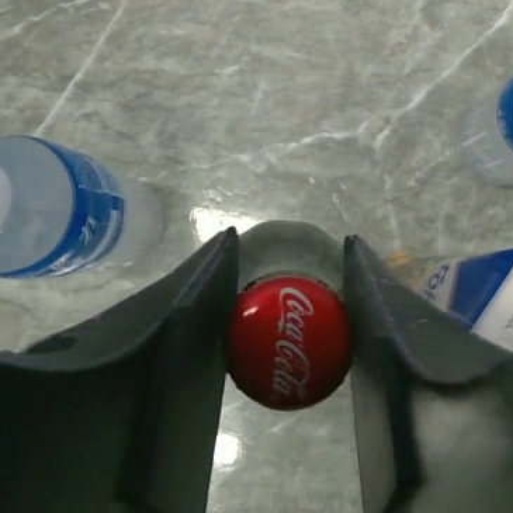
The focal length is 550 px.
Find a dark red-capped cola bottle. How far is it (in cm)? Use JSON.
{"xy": [288, 332], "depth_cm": 10.9}
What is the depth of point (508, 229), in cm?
40.3
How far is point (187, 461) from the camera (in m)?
0.092
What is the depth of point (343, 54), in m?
0.415
